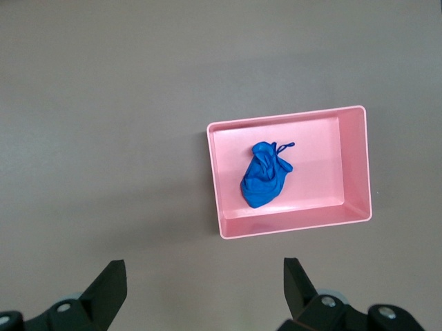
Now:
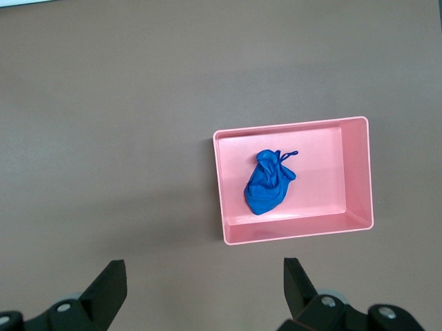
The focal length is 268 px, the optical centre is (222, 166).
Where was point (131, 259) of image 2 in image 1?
[129, 256]
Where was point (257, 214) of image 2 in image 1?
[254, 207]
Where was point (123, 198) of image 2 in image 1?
[117, 193]
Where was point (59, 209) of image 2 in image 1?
[54, 206]
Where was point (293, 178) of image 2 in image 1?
[290, 170]
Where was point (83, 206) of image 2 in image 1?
[78, 203]
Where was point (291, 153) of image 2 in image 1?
[288, 145]
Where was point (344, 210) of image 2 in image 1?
[342, 202]
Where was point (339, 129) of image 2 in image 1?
[336, 119]
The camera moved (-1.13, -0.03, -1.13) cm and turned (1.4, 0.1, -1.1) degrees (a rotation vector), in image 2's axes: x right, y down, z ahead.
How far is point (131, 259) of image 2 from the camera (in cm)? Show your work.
In image 1: (129, 256)
Lens distortion: small
Corrected for the turn = (129, 256) rotated by (-1.4, -0.1, 1.1) degrees = (126, 262)
Shift in x = 126 − 131 = -5 px, too small to triangulate
Depth by eye ≈ 65.2 cm
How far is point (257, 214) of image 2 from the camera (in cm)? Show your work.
In image 1: (254, 207)
Lens distortion: small
Corrected for the turn = (254, 207) rotated by (-1.4, -0.1, 1.1) degrees = (253, 214)
Shift in x = 253 − 257 = -4 px, too small to triangulate
Depth by eye ≈ 64.0 cm
